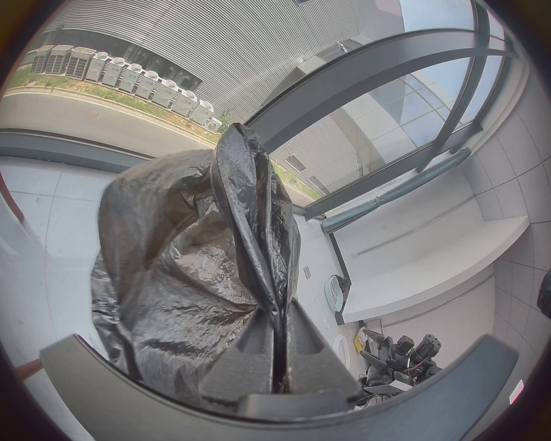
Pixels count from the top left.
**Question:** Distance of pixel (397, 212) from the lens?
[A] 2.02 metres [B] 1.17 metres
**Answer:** A

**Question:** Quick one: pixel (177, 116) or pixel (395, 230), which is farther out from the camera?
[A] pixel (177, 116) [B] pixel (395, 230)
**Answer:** B

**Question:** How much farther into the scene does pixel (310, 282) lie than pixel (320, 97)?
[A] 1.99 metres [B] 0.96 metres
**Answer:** B

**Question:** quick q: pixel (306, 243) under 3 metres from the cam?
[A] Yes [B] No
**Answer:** A

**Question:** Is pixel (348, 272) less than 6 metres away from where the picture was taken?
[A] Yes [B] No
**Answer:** A

